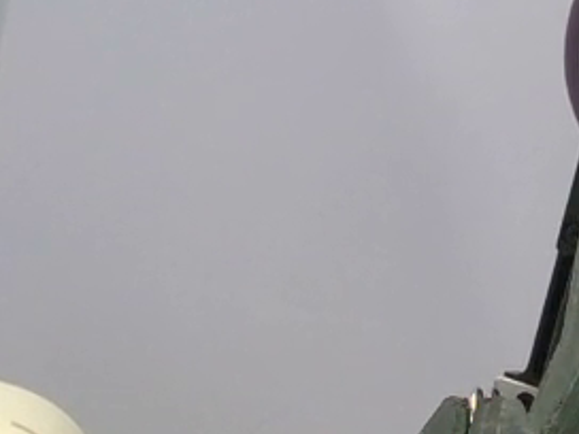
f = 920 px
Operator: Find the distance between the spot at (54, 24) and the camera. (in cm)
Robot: 96.4 cm
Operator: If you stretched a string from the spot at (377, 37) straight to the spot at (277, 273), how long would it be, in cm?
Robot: 23.2 cm
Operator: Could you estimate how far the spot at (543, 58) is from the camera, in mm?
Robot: 790 mm
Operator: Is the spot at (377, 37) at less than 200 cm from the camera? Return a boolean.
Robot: true
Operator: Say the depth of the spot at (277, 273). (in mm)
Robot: 872 mm
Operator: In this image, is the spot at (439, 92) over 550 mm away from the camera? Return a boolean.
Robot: true
